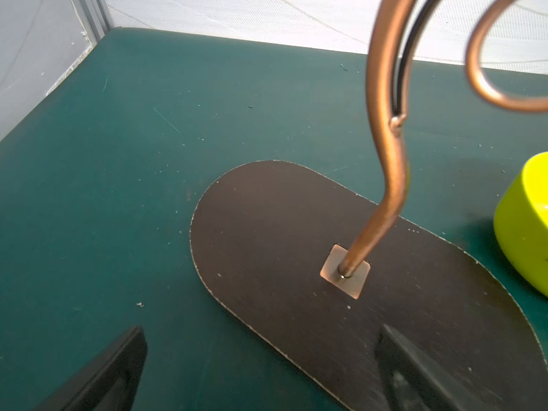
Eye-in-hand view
Prompt: lateral delta fingertips to the metal stand at pixel (273,240)
Response: I'd say 9 mm right.

Prompt: If the gripper moves 200 mm in the direction it points, is it still short of the metal stand at pixel (273,240), or not? Reply YES or NO.
Response: NO.

